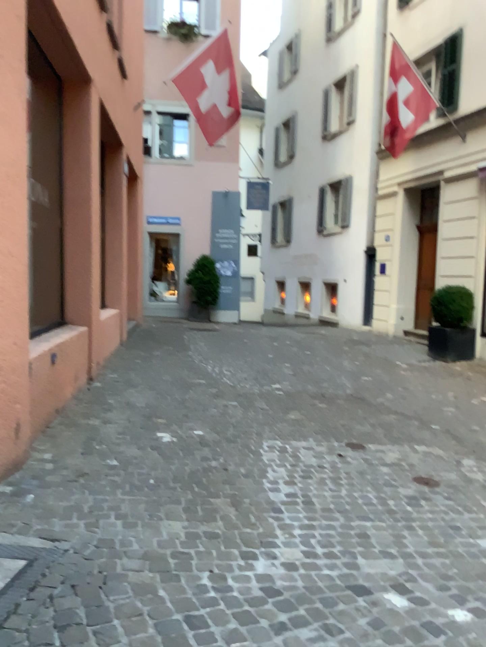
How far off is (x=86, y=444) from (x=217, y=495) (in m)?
1.20

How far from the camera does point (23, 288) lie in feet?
10.6

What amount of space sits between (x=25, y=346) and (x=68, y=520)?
113 cm

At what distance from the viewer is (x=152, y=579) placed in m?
2.27

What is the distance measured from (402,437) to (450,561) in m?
2.26

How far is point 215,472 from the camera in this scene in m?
3.66

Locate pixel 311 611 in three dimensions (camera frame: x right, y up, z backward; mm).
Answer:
(282, -1200, -2174)

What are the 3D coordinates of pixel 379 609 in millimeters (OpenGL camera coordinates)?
(580, -1234, -2254)

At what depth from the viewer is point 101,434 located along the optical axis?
4207 mm

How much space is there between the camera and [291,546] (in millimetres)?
2729

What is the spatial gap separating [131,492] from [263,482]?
89 cm

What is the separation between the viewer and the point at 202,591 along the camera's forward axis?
87.6 inches

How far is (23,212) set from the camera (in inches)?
127

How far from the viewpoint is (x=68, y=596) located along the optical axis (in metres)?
2.10

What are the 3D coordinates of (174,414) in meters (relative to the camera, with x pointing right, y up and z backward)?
(-0.63, -0.92, -4.99)

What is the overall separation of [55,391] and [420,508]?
9.68ft

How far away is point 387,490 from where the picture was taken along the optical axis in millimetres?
3670
